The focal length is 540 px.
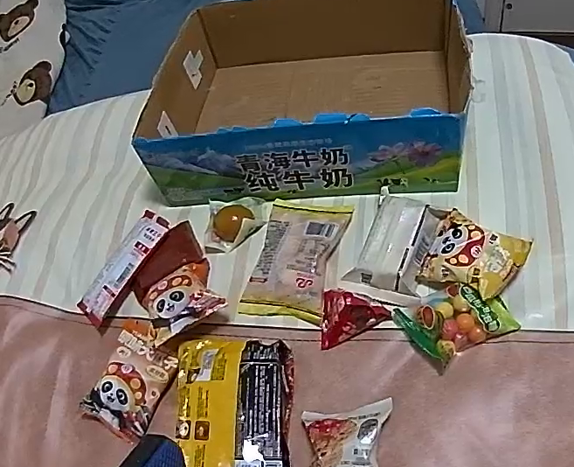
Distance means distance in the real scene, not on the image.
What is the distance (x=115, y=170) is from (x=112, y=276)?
0.158 meters

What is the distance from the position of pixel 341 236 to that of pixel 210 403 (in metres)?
0.205

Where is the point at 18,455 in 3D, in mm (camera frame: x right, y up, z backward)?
(-293, -215, -480)

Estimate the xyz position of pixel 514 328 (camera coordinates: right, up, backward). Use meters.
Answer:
(0.200, -0.083, -0.443)

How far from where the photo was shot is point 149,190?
0.632 metres

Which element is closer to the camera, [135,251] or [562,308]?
[562,308]

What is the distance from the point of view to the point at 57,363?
1.740 feet

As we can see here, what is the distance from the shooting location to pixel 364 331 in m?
0.489

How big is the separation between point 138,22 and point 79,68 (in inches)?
9.09

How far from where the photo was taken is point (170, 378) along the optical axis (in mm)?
508

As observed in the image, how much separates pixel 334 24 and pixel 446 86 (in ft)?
0.539

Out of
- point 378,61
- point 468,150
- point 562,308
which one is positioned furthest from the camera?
point 378,61

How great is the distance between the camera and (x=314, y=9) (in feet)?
2.105

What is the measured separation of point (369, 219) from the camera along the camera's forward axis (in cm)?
54.2

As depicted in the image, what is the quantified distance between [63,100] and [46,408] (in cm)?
109.2

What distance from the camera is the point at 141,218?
23.95 inches

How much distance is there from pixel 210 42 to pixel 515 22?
1606mm

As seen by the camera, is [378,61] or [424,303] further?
[378,61]

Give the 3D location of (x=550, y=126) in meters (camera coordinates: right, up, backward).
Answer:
(0.291, 0.127, -0.549)

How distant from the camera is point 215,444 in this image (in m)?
0.440

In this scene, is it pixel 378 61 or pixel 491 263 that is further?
pixel 378 61

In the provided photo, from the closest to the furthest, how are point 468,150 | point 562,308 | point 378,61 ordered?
point 562,308, point 468,150, point 378,61

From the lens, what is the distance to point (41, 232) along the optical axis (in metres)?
0.621
